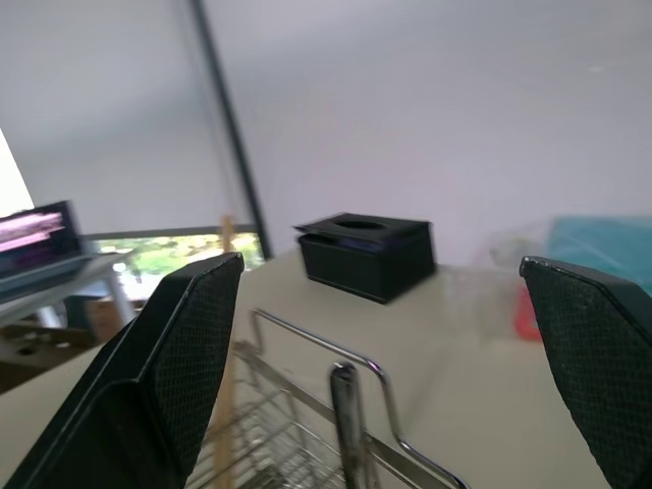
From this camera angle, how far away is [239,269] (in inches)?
3.80

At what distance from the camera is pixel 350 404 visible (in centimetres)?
16.4

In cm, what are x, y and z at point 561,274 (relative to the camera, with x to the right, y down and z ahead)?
(4.9, 0.6, 8.3)

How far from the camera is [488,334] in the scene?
1.410ft

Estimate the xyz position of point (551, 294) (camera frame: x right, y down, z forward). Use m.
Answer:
(0.050, 0.011, 0.087)

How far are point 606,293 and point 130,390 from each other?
0.079m

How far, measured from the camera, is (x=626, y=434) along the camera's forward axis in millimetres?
66

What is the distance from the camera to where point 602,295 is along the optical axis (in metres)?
0.070

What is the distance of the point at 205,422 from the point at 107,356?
0.076ft

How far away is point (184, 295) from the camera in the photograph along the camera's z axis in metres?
0.070

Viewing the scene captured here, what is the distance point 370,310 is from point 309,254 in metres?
0.184

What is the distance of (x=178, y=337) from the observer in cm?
6.5

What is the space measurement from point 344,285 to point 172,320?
577 mm

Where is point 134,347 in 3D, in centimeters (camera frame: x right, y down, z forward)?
(-2.8, 1.6, 6.1)

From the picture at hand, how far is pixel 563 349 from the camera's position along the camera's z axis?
0.276ft

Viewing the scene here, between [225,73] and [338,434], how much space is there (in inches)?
42.80

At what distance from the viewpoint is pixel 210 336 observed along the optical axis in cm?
7.7
